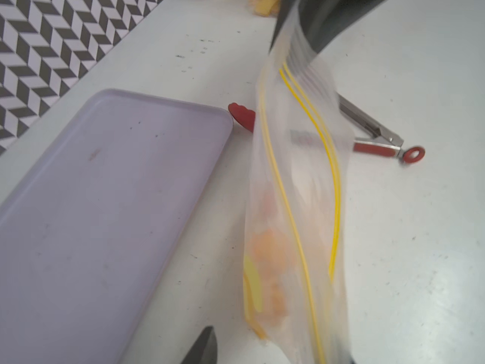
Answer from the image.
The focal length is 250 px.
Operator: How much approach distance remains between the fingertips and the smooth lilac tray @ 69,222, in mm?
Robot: The smooth lilac tray @ 69,222: 205 mm.
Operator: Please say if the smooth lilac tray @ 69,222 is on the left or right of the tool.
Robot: Left, as far as I can tell.
